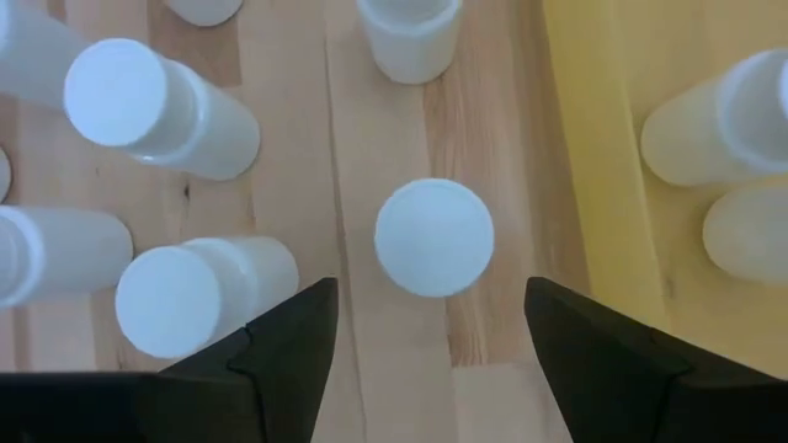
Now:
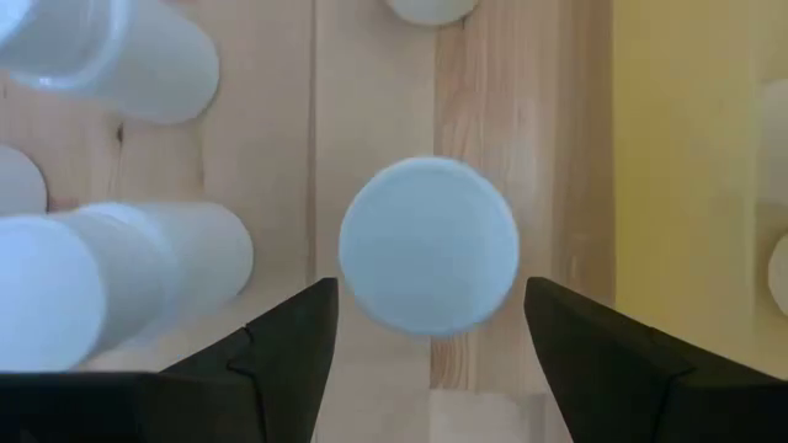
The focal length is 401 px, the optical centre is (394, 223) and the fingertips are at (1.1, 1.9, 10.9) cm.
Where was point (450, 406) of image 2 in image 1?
[470, 381]
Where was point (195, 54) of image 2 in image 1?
[244, 126]
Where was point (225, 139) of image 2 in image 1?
[269, 186]
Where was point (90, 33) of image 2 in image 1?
[190, 121]
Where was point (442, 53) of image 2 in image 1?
[428, 102]
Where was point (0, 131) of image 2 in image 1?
[94, 200]
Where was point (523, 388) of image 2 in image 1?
[527, 356]
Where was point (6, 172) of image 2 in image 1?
[106, 230]
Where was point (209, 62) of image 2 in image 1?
[253, 130]
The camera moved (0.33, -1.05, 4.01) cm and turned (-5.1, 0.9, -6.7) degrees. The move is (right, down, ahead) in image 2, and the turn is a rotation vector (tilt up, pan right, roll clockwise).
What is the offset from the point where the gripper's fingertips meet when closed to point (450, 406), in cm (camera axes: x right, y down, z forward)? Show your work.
Same point in image 1: (470, 381)
Lens distortion: small
Without the rotation = (470, 381) rotated by (5.1, -0.9, 6.7) degrees = (445, 348)
Shift in y = 348 - 406 = -58 px
Pixels from centre = 348 - 223 = 125 px
Depth = (focal length · move down - pixels from centre · move ahead) / shift = (401 · (-1.05) - 125 · 4.01) / (-58) = (-421.05 - 501.25) / (-58) = -922.3 / (-58) = 15.9 cm
Right of the camera = (x - centre x) · depth / focal length = (450 - 394) · 15.9 / 401 = 2.2 cm
Down from the camera = (y - centre y) · depth / focal length = (406 - 223) · 15.9 / 401 = 7.3 cm
From the fingertips = (right, down, depth) - fingertips = (2.2, 7.3, 15.9) - (1.1, 1.9, 10.9) = (1.1, 5.4, 5.0) cm
Between the fingers? no
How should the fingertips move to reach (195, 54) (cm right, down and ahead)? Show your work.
Same point in image 1: (244, 126)
Lens distortion: small
Without the rotation = (244, 126) rotated by (5.1, -0.9, 6.7) degrees = (247, 69)
Shift in x = 247 - 195 = 52 px
Pixels from centre = 247 - 394 = -147 px
Depth = (focal length · move right - pixels from centre · move ahead) / shift = (401 · 0.33 - (-147) · 4.01) / 52 = (132.33 - (-589.47)) / 52 = 721.8 / 52 = 13.9 cm
Right of the camera = (x - centre x) · depth / focal length = (195 - 394) · 13.9 / 401 = -6.9 cm
Down from the camera = (y - centre y) · depth / focal length = (54 - 223) · 13.9 / 401 = -5.9 cm
From the fingertips = (right, down, depth) - fingertips = (-6.9, -5.9, 13.9) - (1.1, 1.9, 10.9) = (-8.0, -7.8, 3.0) cm
Between the fingers? no
